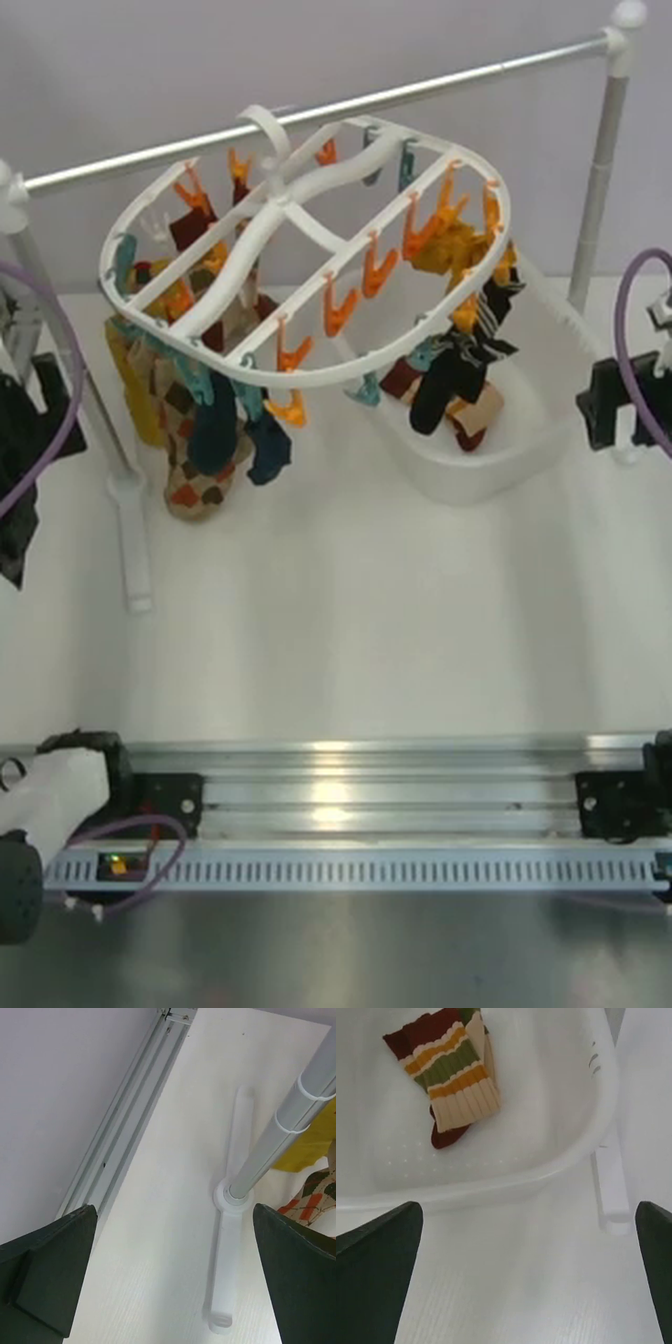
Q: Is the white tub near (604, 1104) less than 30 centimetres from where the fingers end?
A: Yes.
